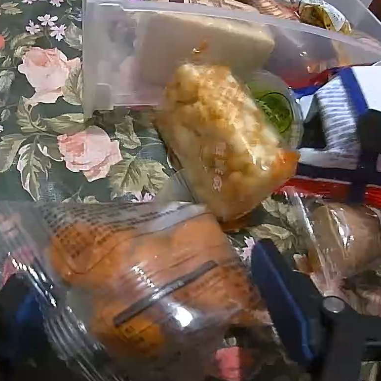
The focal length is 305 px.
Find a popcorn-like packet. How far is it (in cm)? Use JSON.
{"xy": [224, 145], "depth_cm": 12.6}
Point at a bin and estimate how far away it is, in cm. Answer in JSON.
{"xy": [101, 7], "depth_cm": 10.8}
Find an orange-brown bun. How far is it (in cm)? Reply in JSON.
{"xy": [155, 290], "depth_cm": 8.3}
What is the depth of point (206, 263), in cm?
9.2
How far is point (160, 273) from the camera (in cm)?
8.6
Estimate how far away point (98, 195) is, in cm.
13.6
